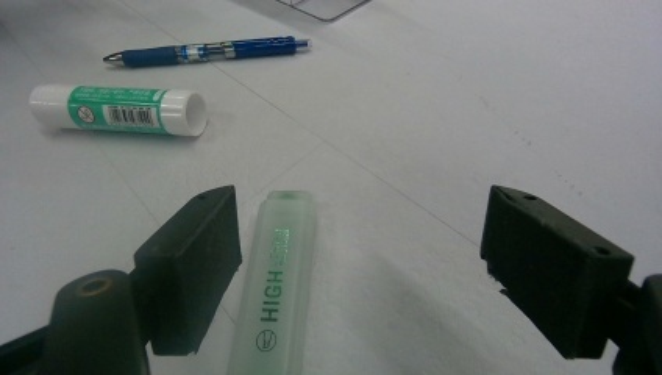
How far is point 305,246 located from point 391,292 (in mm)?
39

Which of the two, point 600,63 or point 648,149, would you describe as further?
point 600,63

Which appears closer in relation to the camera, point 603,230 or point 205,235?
point 205,235

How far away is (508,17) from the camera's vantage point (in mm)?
251

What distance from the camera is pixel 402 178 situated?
0.551 feet

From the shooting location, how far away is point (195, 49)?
0.778 ft

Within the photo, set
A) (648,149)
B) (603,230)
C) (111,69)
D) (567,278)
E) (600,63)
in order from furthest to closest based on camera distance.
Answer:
(111,69)
(600,63)
(648,149)
(603,230)
(567,278)

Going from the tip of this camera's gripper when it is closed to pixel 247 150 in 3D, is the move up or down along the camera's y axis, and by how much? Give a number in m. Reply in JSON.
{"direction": "up", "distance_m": 0.029}

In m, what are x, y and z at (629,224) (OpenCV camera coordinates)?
(0.131, 0.016, 0.147)

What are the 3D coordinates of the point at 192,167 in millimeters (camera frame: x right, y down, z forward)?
(-73, -11, 181)

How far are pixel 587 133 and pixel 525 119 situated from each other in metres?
0.031

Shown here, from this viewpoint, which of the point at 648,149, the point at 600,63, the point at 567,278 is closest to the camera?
the point at 567,278

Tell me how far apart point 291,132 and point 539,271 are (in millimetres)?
145

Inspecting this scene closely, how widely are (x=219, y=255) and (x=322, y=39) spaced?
0.684ft

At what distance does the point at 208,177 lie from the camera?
177 millimetres

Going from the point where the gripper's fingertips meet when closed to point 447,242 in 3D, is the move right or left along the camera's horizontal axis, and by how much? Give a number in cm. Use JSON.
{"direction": "right", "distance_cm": 4.2}

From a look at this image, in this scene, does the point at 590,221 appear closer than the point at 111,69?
Yes

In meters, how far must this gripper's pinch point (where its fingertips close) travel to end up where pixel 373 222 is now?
0.044

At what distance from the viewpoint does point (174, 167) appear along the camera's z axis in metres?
0.182

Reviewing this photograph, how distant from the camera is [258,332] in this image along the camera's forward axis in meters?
0.115

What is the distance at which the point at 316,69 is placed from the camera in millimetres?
227

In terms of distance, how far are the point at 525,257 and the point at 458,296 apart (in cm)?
5.9

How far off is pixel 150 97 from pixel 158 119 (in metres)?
0.012

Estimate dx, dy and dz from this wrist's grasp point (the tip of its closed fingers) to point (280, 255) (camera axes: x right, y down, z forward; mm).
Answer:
(-28, 18, 19)

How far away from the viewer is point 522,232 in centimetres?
8.1

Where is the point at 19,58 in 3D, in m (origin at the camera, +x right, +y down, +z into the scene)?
(-0.241, -0.101, 0.263)

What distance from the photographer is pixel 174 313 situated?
2.60 inches
